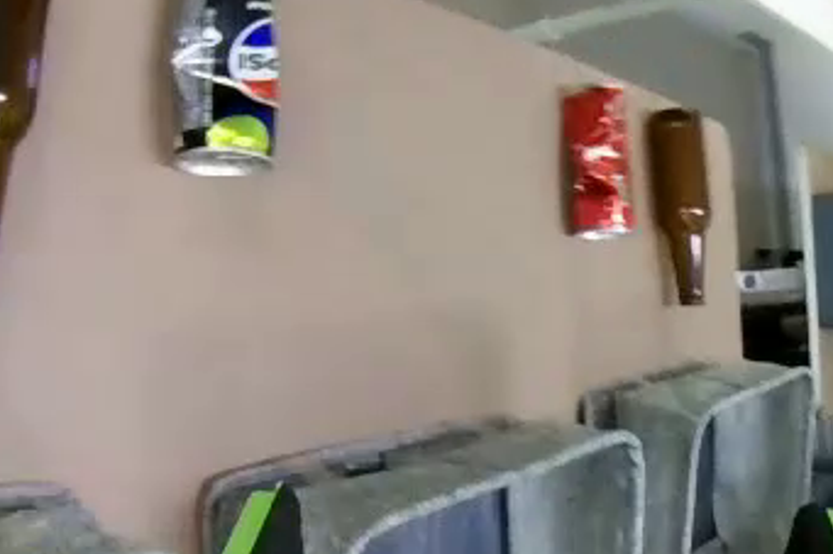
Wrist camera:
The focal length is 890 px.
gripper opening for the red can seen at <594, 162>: 5.5 cm
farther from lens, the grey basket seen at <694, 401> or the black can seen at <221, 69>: The grey basket
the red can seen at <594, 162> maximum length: 12.5 cm
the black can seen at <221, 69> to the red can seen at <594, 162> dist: 36.4 cm
